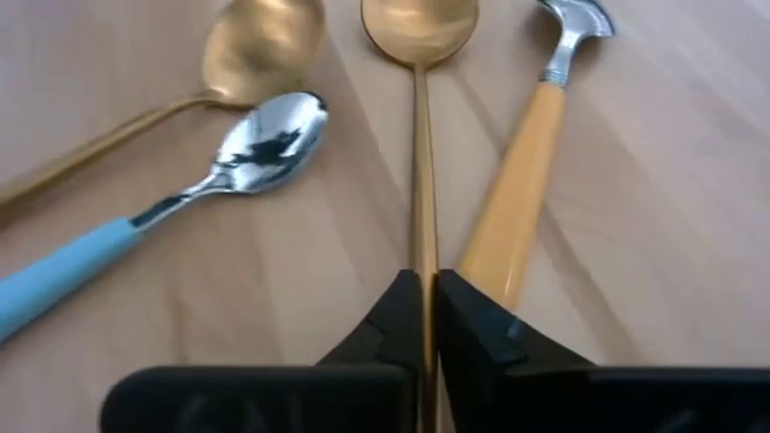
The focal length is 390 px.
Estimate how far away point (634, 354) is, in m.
0.106
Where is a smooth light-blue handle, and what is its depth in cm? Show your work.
Position in the image: (36, 288)
Endpoints: (48, 257), (72, 290)
Size in the image = √((72 − 48)² + (290 − 257)²) = 41 px
Real size ≈ 1.1 cm
Distance = focal length × real size ÷ size in the image = 390 × 1.1 ÷ 41 = 10.5 cm
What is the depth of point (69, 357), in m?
0.098
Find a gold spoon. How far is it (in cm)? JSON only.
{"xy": [266, 35], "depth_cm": 14.4}
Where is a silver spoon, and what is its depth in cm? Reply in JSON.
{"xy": [273, 138], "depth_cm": 12.7}
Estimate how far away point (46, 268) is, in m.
0.100
